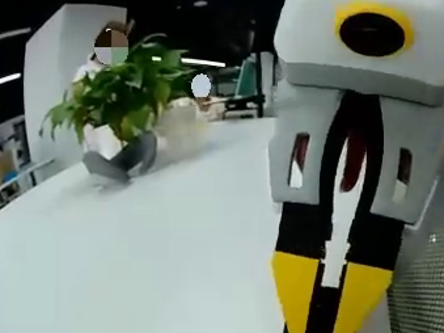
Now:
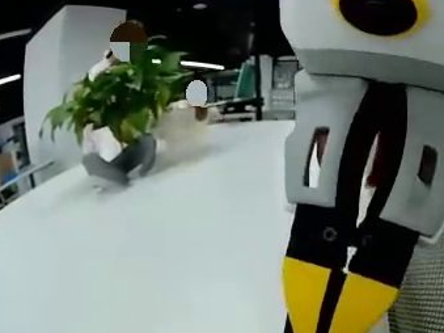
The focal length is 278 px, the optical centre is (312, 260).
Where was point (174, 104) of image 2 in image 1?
[175, 101]
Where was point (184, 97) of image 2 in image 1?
[186, 94]
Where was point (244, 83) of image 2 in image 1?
[245, 80]
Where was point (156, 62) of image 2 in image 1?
[156, 59]
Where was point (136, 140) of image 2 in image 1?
[137, 138]
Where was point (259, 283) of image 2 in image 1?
[260, 282]
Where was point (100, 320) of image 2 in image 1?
[100, 319]
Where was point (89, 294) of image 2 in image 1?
[89, 293]
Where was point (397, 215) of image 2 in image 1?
moved
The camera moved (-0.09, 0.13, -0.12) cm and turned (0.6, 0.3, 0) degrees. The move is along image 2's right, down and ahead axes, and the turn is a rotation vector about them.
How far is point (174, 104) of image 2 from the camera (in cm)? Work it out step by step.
Match in image 1: (175, 101)
Lens distortion: too large to triangulate
Depth ≈ 48.5 cm
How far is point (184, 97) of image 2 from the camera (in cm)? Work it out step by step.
Match in image 1: (186, 94)
Lens distortion: too large to triangulate
Depth ≈ 51.1 cm
